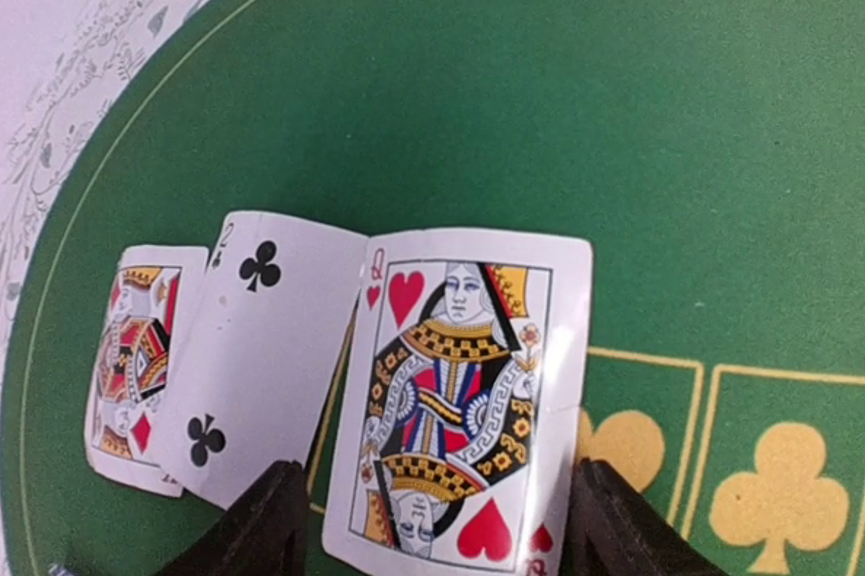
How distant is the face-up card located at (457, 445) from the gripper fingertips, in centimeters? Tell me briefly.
About 1.0 cm straight-line.

